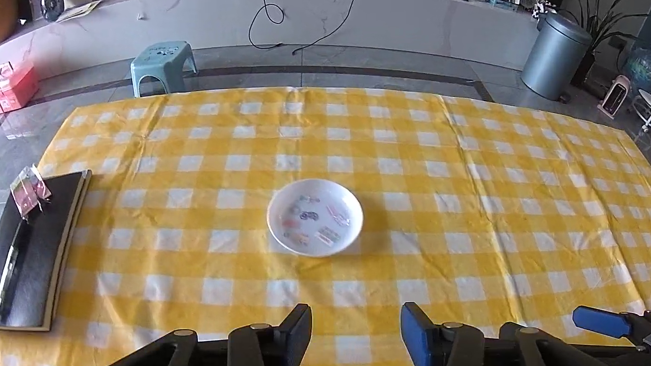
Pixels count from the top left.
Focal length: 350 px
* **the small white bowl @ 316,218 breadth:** 9.8 cm
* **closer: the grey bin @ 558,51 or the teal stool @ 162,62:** the teal stool
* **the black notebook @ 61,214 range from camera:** 29.8 cm
